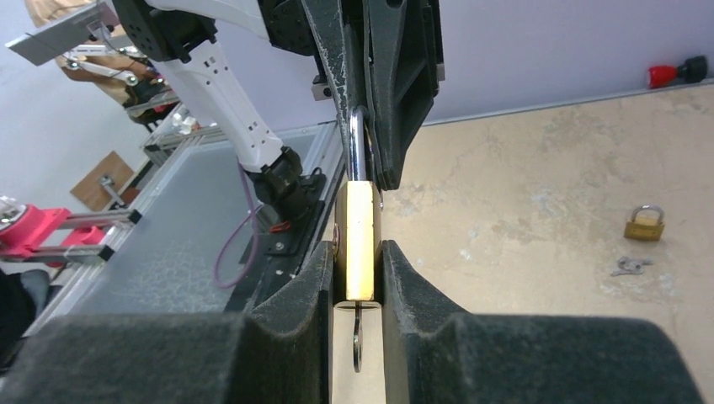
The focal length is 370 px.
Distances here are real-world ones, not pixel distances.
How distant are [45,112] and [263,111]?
2.414 meters

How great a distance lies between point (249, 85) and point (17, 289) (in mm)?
778

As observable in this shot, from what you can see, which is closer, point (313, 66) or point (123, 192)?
point (313, 66)

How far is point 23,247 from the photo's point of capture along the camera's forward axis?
90.6cm

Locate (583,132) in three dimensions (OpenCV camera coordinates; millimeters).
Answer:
(368, -127, 609)

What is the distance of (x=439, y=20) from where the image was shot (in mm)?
193

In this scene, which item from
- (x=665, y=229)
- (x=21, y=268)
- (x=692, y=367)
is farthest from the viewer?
(x=21, y=268)

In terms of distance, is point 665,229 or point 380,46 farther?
point 665,229

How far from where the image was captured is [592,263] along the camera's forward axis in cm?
45.7

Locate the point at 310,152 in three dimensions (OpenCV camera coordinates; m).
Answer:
(-0.123, -0.127, 0.841)

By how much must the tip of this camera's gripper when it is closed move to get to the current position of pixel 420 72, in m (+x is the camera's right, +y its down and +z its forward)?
(0.032, -0.088, 0.046)

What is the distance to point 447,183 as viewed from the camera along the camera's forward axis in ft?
2.093

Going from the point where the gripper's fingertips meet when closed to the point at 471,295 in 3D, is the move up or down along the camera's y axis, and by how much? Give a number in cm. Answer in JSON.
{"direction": "down", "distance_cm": 10.1}

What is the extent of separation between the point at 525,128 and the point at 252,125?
0.478 metres

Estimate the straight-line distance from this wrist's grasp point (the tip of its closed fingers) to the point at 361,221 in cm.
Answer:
3.1

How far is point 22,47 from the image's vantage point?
1090 mm

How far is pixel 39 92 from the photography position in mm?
2381

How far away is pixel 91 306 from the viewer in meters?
0.731

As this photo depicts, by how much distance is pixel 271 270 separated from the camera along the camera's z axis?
24.61 inches

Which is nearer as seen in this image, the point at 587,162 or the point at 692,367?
the point at 692,367

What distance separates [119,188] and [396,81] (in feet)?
10.765

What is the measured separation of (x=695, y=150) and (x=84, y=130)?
3.304 m

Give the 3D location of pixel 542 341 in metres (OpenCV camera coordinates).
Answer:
(0.016, 0.012, 0.033)

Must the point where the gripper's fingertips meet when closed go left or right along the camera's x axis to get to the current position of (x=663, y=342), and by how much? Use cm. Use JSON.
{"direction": "right", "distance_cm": 2.9}

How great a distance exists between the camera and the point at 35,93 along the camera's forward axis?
2.361 meters

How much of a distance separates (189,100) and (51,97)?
2.745 metres

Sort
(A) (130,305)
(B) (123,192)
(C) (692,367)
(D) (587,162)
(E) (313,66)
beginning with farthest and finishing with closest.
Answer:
(B) (123,192) > (E) (313,66) > (A) (130,305) > (D) (587,162) > (C) (692,367)
